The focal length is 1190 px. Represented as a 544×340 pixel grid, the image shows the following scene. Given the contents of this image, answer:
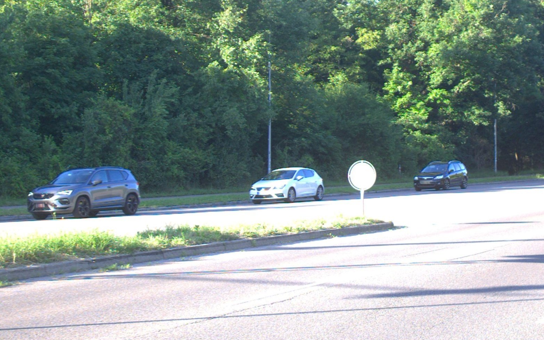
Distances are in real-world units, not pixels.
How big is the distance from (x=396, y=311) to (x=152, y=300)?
268 cm

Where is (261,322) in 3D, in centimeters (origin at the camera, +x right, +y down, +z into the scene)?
(-10, 145, 1138)

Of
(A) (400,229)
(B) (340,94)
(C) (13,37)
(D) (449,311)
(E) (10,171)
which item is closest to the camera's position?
(D) (449,311)

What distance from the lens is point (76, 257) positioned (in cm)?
1636

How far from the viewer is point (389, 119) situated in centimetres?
7316

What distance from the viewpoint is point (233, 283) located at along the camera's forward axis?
48.1 feet

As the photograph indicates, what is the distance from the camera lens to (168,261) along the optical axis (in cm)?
1781

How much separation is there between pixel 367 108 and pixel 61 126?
24735mm

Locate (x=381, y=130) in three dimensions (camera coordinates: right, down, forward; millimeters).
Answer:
(6683, -2372, 72838)

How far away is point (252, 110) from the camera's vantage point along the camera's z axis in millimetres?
58944

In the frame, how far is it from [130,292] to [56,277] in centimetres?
214

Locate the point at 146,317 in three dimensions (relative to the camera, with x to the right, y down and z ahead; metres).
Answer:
(-1.22, 1.43, 11.57)

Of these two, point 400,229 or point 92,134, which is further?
point 92,134

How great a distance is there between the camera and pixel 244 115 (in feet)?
190

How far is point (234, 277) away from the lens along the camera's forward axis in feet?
50.8

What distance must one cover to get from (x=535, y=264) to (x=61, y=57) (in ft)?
127

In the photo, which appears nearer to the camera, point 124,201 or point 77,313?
point 77,313

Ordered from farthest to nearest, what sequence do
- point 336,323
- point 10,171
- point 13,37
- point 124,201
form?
point 13,37 → point 10,171 → point 124,201 → point 336,323

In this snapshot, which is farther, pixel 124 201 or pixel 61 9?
pixel 61 9

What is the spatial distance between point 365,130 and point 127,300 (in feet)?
199

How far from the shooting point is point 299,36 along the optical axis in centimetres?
6531

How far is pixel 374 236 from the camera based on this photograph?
77.1 ft

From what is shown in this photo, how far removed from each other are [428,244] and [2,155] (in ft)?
95.2
